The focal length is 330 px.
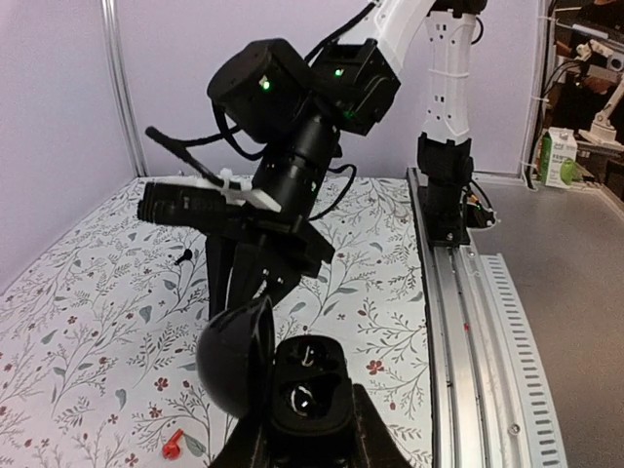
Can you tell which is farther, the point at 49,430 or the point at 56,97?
the point at 56,97

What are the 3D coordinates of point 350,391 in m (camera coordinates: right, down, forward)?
(0.010, 0.041, 0.076)

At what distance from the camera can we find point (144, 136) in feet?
2.720

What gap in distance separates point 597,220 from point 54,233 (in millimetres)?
1169

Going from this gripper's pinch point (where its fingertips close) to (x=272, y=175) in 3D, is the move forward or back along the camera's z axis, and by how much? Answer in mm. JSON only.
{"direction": "forward", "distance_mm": 164}

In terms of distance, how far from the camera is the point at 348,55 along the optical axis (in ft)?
0.907

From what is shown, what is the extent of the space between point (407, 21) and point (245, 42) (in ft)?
1.617

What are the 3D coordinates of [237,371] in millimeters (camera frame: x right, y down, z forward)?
(-16, 32, 70)

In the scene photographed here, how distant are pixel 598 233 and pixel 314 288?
56.1 cm

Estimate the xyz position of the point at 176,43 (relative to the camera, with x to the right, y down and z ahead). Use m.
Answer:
(-0.322, -0.454, 0.681)

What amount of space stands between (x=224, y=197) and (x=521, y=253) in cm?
46.7

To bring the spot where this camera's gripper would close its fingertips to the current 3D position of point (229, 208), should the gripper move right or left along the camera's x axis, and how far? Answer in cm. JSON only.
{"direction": "left", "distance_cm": 5.1}

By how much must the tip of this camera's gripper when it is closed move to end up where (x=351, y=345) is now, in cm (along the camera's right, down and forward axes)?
(4.6, 7.5, 25.3)

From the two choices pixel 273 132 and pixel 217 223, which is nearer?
pixel 217 223

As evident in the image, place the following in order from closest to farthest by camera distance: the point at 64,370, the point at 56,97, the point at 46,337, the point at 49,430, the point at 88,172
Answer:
the point at 49,430 → the point at 64,370 → the point at 46,337 → the point at 56,97 → the point at 88,172

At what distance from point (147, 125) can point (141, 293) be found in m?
0.576

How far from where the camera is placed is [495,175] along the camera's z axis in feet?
2.283

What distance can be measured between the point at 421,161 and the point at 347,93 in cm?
28.1

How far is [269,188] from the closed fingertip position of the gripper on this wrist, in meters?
0.182

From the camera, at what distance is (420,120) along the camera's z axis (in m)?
0.684

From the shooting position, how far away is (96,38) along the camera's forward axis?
0.633 meters

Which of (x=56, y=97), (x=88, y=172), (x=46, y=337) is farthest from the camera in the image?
(x=88, y=172)

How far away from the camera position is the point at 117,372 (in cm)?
31.6

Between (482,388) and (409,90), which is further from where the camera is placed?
(409,90)

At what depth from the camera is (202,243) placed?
0.537m

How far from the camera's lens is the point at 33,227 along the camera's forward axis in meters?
0.534

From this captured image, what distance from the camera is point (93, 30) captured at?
0.615 metres
